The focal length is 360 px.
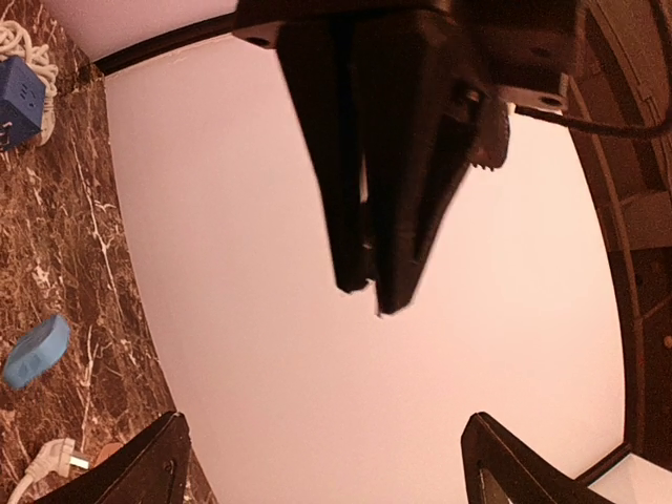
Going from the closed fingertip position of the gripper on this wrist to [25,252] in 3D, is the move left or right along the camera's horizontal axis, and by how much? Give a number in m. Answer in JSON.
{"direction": "left", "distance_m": 0.295}

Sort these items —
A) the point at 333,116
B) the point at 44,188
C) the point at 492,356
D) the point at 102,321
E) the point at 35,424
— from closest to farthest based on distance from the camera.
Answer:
1. the point at 333,116
2. the point at 35,424
3. the point at 44,188
4. the point at 102,321
5. the point at 492,356

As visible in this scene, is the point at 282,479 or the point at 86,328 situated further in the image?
the point at 282,479

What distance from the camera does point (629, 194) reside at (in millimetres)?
1690

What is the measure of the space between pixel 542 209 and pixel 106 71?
0.92 meters

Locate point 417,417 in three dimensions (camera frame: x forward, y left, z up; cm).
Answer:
(59.7, -16.7, -30.0)

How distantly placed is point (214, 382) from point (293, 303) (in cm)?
19.3

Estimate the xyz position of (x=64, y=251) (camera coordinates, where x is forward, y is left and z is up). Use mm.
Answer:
(341, 302, 2)

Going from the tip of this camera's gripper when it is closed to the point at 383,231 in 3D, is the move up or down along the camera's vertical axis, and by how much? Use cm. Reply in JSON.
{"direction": "up", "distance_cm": 5.7}

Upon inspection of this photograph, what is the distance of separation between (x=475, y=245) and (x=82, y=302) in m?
0.62

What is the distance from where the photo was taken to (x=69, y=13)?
39.7 centimetres

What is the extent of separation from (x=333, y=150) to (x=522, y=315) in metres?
0.67

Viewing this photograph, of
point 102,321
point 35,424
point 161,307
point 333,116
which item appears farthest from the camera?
point 161,307

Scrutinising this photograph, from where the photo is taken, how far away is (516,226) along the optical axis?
0.63 meters

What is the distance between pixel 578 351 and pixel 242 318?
691mm

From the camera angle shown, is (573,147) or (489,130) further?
(573,147)

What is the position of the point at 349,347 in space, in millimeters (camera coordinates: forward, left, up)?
(594, -39, -158)

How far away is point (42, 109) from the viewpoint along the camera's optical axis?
9.88 inches

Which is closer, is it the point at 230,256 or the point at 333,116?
the point at 333,116

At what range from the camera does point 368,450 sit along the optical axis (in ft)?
1.92

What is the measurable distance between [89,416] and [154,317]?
27.6 centimetres

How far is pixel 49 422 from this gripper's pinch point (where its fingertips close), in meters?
0.30

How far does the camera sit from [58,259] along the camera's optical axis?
0.33 metres

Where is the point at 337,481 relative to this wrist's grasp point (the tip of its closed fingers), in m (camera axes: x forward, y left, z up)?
(0.482, -0.021, -0.370)

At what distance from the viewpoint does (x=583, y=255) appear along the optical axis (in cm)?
63.6

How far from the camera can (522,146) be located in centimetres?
63.8

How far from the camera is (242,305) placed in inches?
22.81
